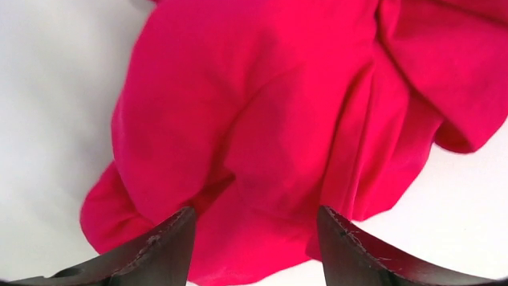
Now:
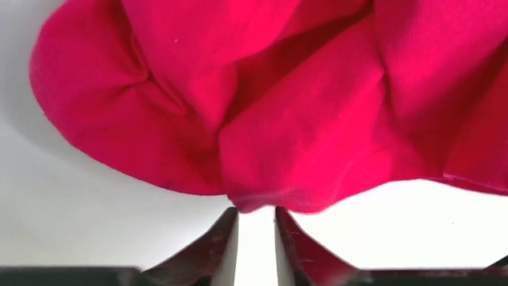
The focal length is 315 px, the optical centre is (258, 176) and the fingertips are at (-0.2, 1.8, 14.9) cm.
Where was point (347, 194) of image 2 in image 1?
[274, 271]
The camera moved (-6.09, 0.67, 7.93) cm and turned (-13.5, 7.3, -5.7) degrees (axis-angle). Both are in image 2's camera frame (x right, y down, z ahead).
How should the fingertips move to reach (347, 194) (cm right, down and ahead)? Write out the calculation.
Same point in image 1: (274, 271)
Lens distortion: small
Corrected for the turn = (274, 271) rotated by (13.5, -7.3, 5.7) degrees = (228, 193)
Parallax in x = 228 − 347 = -119 px
Pixels from centre = 228 − 258 = -30 px
Depth = (focal length × move right − pixels from centre × move ahead) ÷ parallax = (315 × (-6.09) − (-30) × 7.93) ÷ (-119) = (-1918.35 − (-237.9)) ÷ (-119) = -1680.45 ÷ (-119) = 14.1 cm
Right of the camera = (x − centre x) × depth ÷ focal length = (347 − 258) × 14.1 ÷ 315 = 4.0 cm
Down from the camera = (y − centre y) × depth ÷ focal length = (194 − 176) × 14.1 ÷ 315 = 0.8 cm
Offset = (right, down, depth) − fingertips = (4.0, 0.8, 14.1) − (-0.2, 1.8, 14.9) = (4.2, -1.0, -0.8) cm
Between the fingers? maybe
